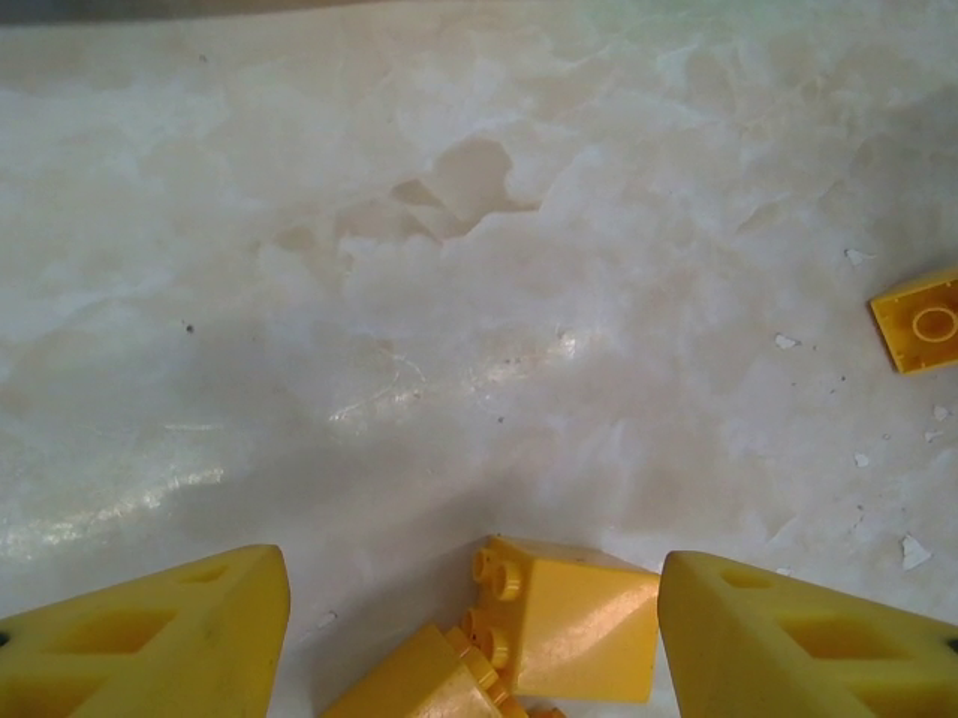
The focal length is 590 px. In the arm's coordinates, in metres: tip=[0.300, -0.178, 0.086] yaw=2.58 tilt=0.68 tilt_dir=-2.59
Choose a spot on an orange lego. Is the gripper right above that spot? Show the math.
Orange lego: pixel (916, 314)
Spot straight below the gripper: (382, 523)
Error right in the image ≈ 0.197 m
Error up in the image ≈ 0.072 m
Image right, in the arm's axes = (cos(yaw), sin(yaw)) = (cos(2.58), sin(2.58)) = (-0.846, 0.533)
Image up, in the arm's axes = (-sin(yaw), cos(yaw)) = (-0.533, -0.846)
Move = error right × image right + error up × image up = 0.197 × (-0.846, 0.533) + 0.072 × (-0.533, -0.846) = (-0.205, 0.044) m
Goal = tip + move = (0.300, -0.178) + (-0.205, 0.044) = (0.095, -0.134) m
Distance to move = √((-0.205)² + 0.044²) = 0.210 m
Lined up (within 0.02 m)? 0.210 ≥ 0.02, so no
